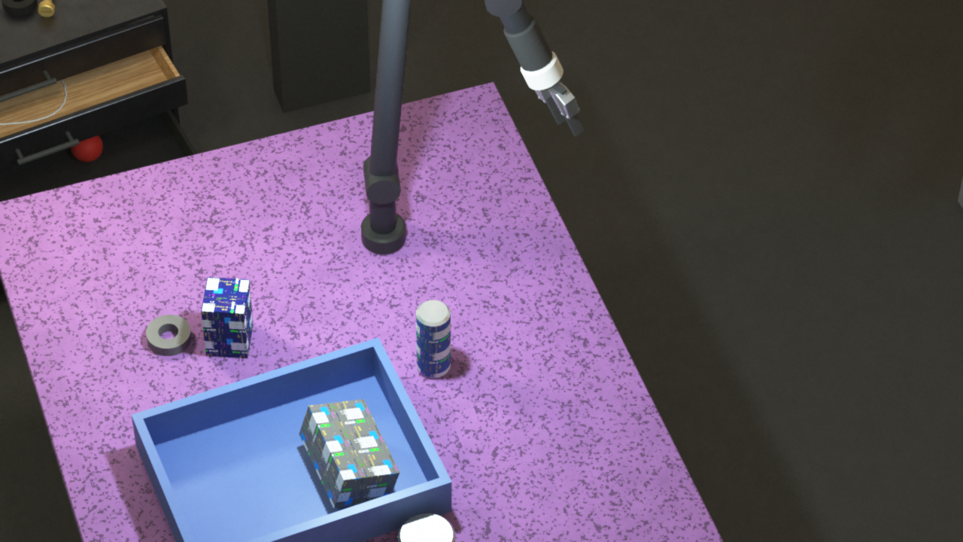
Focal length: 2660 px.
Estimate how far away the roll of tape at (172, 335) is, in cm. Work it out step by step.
Real span ≈ 7.0 cm
Opposite edges: (146, 335), (190, 335)
Span in pixels = 190 − 146 = 44 px
Depth = focal length × real span / span in pixels = 2660 × 7.0 / 44 = 423.2 cm
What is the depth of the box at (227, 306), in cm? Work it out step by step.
Real span ≈ 12.8 cm
Opposite edges: (225, 357), (229, 279)
Span in pixels = √((229 − 225)² + (357 − 279)²) = 78 px
Depth = focal length × real span / span in pixels = 2660 × 12.8 / 78 = 436.5 cm
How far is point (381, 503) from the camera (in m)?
3.908
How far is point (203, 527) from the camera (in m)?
3.966
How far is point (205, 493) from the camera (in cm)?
400.7
